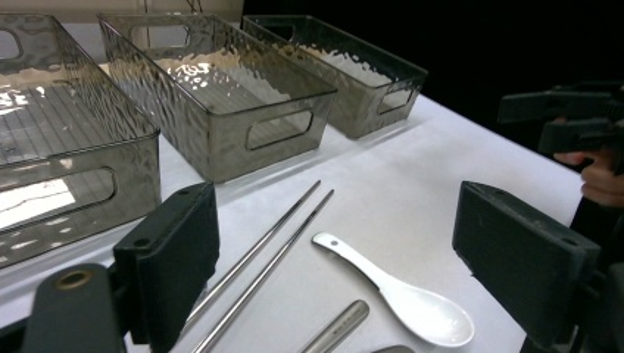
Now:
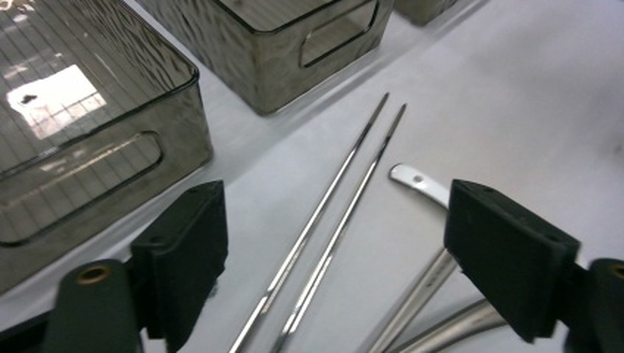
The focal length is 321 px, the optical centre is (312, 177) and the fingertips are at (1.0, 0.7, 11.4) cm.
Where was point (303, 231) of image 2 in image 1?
[226, 277]
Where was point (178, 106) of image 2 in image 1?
[138, 153]
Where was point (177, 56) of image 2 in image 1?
[146, 121]
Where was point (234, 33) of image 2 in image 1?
[196, 116]
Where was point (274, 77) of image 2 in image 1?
[223, 152]
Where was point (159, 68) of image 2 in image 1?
[131, 133]
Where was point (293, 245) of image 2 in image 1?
[214, 287]
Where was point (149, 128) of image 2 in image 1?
[109, 165]
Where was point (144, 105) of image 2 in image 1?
[110, 145]
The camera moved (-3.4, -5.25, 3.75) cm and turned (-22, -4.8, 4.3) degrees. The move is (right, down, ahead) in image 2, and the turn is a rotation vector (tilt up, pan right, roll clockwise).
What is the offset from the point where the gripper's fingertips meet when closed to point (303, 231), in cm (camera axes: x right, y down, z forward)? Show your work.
Same point in image 1: (226, 277)
Lens distortion: small
With the camera's turn undone = (226, 277) rotated by (22, 4.8, -4.3) degrees = (260, 155)
Parallax in y = 155 - 231 = -76 px
Pixels from centre = 155 - 177 = -22 px
Depth = (focal length × move down - pixels from centre × move ahead) / parallax = (321 × (-5.25) - (-22) × 3.75) / (-76) = (-1685.25 - (-82.5)) / (-76) = -1602.75 / (-76) = 21.1 cm
Right of the camera = (x - centre x) × depth / focal length = (303 - 312) × 21.1 / 321 = -0.6 cm
Down from the camera = (y - centre y) × depth / focal length = (231 - 177) × 21.1 / 321 = 3.5 cm
From the fingertips = (right, down, depth) - fingertips = (-0.6, 3.5, 21.1) - (1.0, 0.7, 11.4) = (-1.6, 2.8, 9.7) cm
Between the fingers? no
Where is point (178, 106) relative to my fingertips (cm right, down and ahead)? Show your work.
Same point in image 1: (138, 153)
Lens distortion: small
With the camera's turn undone = (138, 153) rotated by (22, 4.8, -4.3) degrees = (150, 36)
Parallax in y = 36 - 106 = -70 px
Pixels from centre = 36 - 177 = -141 px
Depth = (focal length × move down - pixels from centre × move ahead) / parallax = (321 × (-5.25) - (-141) × 3.75) / (-70) = (-1685.25 - (-528.75)) / (-70) = -1156.5 / (-70) = 16.5 cm
Right of the camera = (x - centre x) × depth / focal length = (178 - 312) × 16.5 / 321 = -6.9 cm
Down from the camera = (y - centre y) × depth / focal length = (106 - 177) × 16.5 / 321 = -3.6 cm
From the fingertips = (right, down, depth) - fingertips = (-6.9, -3.6, 16.5) - (1.0, 0.7, 11.4) = (-7.9, -4.3, 5.1) cm
Between the fingers? no
